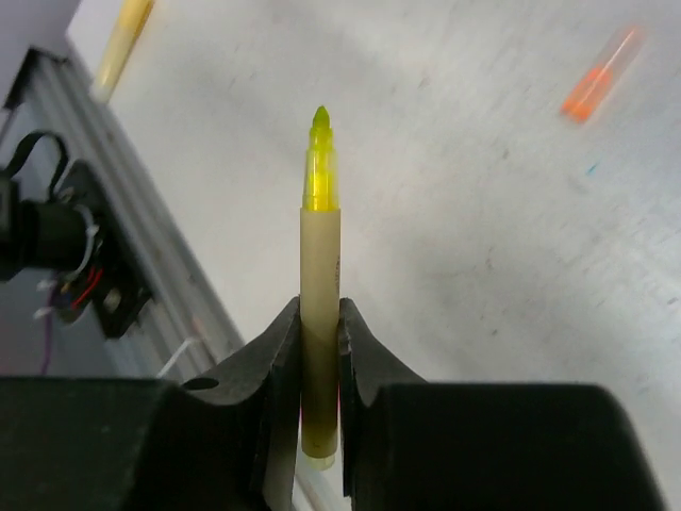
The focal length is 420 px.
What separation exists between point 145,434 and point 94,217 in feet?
1.407

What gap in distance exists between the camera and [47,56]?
536mm

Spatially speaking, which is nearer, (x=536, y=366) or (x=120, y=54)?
(x=536, y=366)

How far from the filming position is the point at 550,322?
19.3cm

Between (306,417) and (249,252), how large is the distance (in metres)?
0.195

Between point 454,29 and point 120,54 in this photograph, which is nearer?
point 454,29

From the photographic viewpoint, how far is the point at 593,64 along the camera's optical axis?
7.66 inches

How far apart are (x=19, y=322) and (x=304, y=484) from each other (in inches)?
16.88

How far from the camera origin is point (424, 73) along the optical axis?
24.2 cm

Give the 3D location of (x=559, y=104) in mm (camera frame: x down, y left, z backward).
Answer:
(-76, -106, -201)

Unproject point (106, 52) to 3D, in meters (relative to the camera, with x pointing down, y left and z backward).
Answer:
(-0.215, 0.241, -0.424)

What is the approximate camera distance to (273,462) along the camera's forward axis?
74 mm

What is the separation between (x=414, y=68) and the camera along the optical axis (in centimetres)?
24.5

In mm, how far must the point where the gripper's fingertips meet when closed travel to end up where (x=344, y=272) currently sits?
107

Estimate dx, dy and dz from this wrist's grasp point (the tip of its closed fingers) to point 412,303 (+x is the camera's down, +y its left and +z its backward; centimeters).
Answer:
(0.7, -4.6, -8.1)

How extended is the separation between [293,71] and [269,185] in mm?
83

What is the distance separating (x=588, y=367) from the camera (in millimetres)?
183

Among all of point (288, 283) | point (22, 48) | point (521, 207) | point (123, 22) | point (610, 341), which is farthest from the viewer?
point (22, 48)

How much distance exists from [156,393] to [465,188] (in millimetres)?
210

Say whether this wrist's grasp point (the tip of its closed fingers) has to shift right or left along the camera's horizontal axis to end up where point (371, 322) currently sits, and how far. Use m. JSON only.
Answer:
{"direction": "right", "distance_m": 0.024}

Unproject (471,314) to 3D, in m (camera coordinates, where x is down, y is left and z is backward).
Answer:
(0.027, -0.067, -0.213)

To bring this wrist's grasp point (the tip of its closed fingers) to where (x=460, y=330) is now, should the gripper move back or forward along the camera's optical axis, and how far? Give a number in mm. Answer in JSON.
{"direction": "forward", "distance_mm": 65}

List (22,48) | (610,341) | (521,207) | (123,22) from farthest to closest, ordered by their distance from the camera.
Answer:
1. (22,48)
2. (123,22)
3. (521,207)
4. (610,341)

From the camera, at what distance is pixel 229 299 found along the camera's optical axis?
306mm

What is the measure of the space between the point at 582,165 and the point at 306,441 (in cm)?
17.2

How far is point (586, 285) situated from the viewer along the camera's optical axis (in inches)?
7.36
